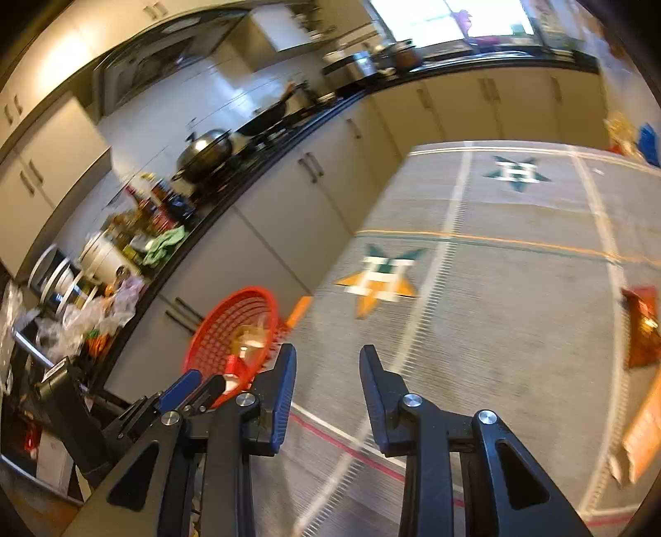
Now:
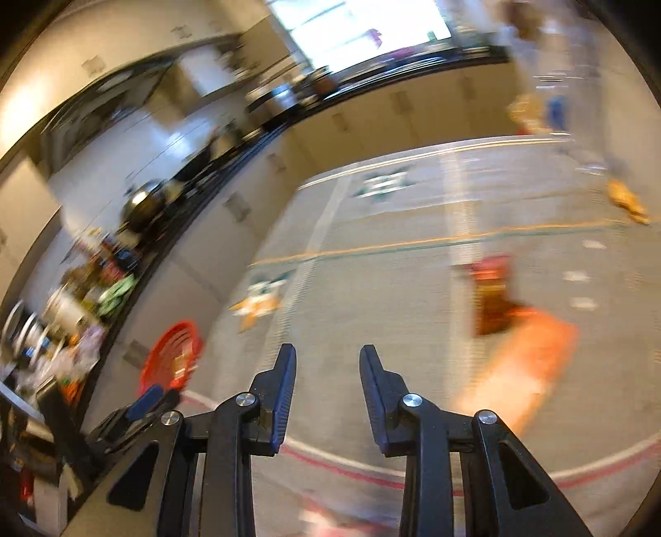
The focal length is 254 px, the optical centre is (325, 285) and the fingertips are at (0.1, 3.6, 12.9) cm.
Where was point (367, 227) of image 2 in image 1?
[510, 217]
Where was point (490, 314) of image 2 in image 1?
[644, 347]
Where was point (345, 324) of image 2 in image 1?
[504, 330]
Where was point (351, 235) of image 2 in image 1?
[491, 222]
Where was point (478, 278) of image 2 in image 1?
[636, 306]
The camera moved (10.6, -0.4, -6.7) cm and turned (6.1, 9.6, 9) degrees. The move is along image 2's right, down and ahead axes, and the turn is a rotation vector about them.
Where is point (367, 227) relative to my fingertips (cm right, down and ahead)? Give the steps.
Same point in image 1: (510, 217)
Lens distortion: too large to triangulate
Estimated depth ≈ 34.0 cm
Right of the camera ≈ 5.8 cm
Down from the camera ≈ -7.9 cm
Offset = (right, down, depth) − fingertips = (5.8, -7.9, 34.0) − (0.1, 3.6, 12.9) = (5.7, -11.5, 21.1) cm
Is that point where the fingertips would close? no
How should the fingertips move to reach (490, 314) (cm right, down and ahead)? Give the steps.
Same point in image 1: (644, 347)
Lens distortion: too large to triangulate
Estimated depth ≈ 16.9 cm
Right of the camera ≈ 13.1 cm
Down from the camera ≈ 2.4 cm
Offset = (right, down, depth) − fingertips = (13.1, 2.4, 16.9) − (0.1, 3.6, 12.9) = (13.0, -1.2, 4.0) cm
Is that point where the fingertips would close? no
